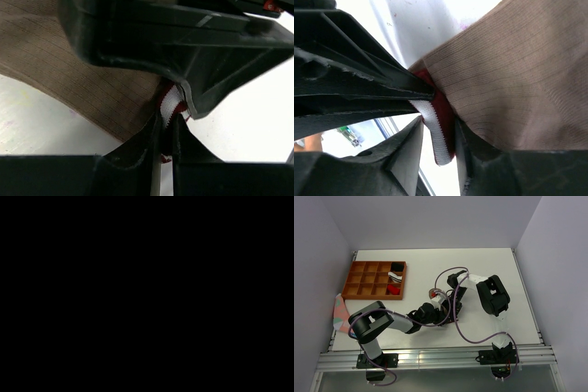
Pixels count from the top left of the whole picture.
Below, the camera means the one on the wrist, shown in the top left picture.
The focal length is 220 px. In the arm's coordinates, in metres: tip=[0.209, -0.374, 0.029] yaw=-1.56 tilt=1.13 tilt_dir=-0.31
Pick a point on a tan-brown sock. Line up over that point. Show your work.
Tan-brown sock: at (48, 49)
Going straight down, the gripper lands at: (169, 117)
Error right in the picture ~ -0.074 m
Error up in the picture ~ 0.038 m
Picture right, in the arm's axes = (cos(yaw), sin(yaw)) = (cos(-1.56), sin(-1.56)) = (0.011, -1.000)
Picture up, in the arm's axes = (-sin(yaw), cos(yaw)) = (1.000, 0.011)
Move = error right * picture right + error up * picture up = -0.074 * (0.011, -1.000) + 0.038 * (1.000, 0.011) = (0.037, 0.074) m
Goal = tip + move = (0.209, -0.374) + (0.037, 0.074) = (0.246, -0.300) m
Distance to move = sqrt(0.037**2 + 0.074**2) = 0.083 m
Lined up before moving (within 0.02 m)? 0.083 >= 0.02, so no
